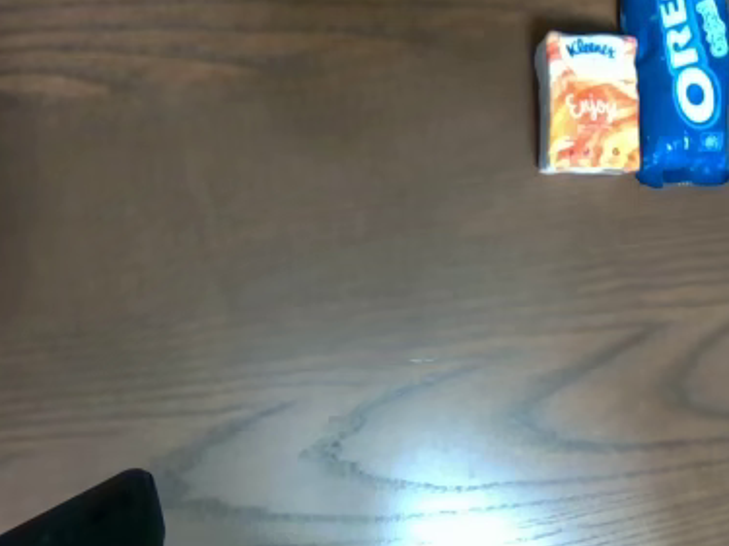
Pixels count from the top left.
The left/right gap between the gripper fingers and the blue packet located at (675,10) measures 11.8 cm right.
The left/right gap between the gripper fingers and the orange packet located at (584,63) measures 6.8 cm right.
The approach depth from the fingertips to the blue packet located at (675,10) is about 29.9 cm.
